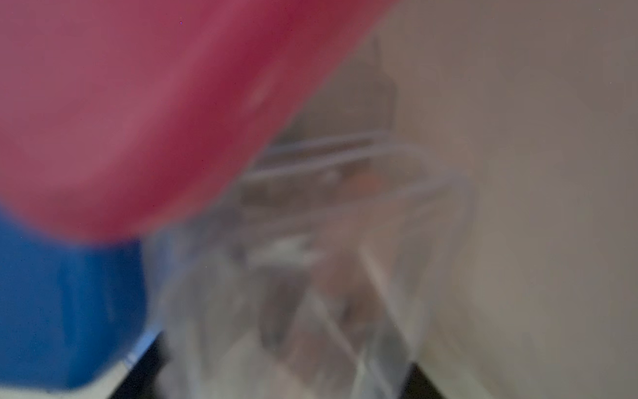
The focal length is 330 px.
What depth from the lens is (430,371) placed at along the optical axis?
141 mm

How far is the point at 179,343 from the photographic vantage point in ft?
0.248

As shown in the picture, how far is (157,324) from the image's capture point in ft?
0.249

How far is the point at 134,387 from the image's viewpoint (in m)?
0.073
